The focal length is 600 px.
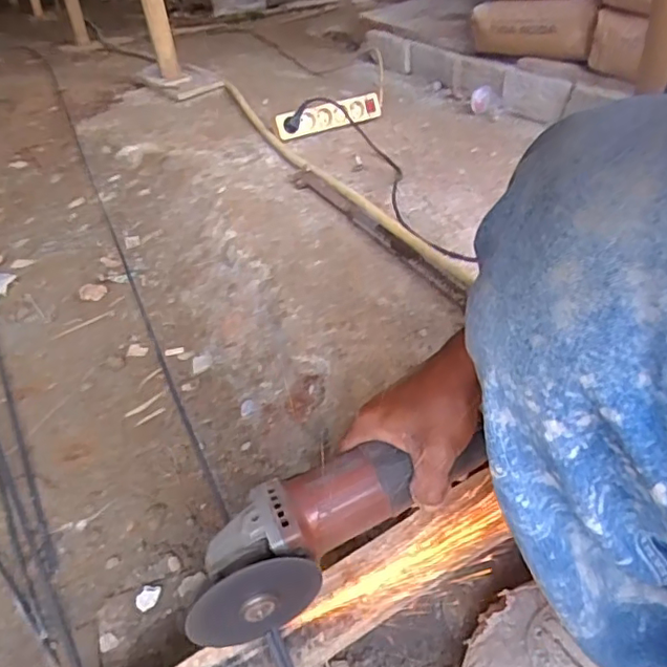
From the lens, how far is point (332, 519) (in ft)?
1.509

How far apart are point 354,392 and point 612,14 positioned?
3.167 feet

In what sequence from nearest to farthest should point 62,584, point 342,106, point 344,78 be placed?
point 62,584 → point 342,106 → point 344,78

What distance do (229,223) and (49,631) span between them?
680 mm

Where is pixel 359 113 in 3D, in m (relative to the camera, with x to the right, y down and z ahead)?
(0.062, -0.529, 1.453)

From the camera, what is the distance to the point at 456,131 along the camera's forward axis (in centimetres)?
144.7

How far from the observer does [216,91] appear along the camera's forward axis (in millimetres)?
1678

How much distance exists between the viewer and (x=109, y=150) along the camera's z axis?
4.856 ft

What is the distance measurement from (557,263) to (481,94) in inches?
56.89

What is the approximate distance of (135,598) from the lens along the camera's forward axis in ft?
2.024

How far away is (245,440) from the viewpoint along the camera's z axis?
2.521 feet

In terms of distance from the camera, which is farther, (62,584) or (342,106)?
(342,106)

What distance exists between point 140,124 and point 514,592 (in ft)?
4.556

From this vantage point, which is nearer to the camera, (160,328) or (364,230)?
(160,328)

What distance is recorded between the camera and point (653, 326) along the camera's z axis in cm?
18.6

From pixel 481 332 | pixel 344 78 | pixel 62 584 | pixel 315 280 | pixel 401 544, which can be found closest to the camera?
pixel 481 332

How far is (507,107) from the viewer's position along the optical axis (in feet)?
4.833

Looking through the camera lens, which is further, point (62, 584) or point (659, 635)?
point (62, 584)

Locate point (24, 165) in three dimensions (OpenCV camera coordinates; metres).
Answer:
(-0.773, -0.421, 1.511)

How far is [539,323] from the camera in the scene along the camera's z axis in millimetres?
209

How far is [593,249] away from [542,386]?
5.4 cm

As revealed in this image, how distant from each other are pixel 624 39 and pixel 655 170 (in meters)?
1.200

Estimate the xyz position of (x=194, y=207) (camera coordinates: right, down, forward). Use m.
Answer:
(-0.272, -0.247, 1.181)
